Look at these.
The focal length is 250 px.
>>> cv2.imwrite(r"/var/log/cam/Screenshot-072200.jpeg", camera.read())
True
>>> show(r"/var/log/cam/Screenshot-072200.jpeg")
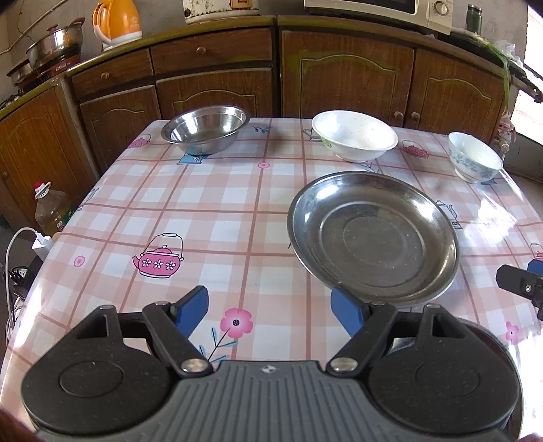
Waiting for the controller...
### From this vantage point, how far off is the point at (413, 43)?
46.2 cm.

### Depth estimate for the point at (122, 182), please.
38.9 cm.

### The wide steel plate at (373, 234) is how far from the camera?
29.7 cm.

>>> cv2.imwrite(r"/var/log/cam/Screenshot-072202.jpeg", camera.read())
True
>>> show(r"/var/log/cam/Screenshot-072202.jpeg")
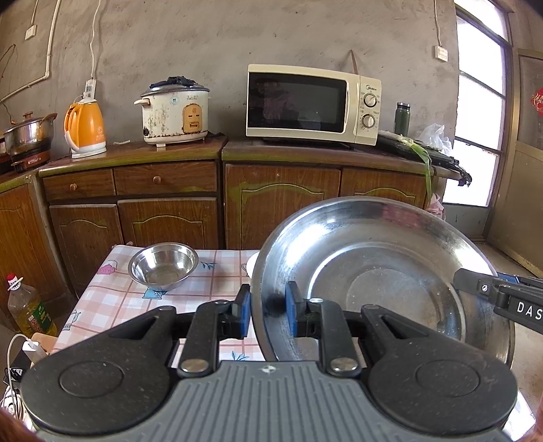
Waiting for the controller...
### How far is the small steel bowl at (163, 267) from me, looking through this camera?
58.0 cm.

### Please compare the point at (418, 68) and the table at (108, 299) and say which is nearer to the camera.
The table at (108, 299).

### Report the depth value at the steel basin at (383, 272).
19.3 cm.

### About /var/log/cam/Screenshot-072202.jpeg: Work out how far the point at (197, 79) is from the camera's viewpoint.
102.0 cm.

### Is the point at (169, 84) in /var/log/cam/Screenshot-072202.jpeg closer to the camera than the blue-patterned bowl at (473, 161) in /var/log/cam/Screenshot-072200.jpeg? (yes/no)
No.

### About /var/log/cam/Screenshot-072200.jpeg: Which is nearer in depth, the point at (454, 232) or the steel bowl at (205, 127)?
The point at (454, 232).

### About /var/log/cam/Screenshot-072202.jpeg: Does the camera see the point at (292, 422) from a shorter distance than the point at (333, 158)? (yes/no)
Yes.

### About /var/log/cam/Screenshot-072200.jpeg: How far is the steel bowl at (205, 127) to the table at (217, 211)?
23.6 cm.

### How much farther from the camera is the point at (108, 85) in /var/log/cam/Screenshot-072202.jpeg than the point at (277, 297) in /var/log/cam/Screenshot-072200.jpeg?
70.9 cm.

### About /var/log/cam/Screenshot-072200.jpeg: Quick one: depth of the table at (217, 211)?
33.7 cm.

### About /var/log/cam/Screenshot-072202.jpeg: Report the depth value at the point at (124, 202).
77.4 cm.

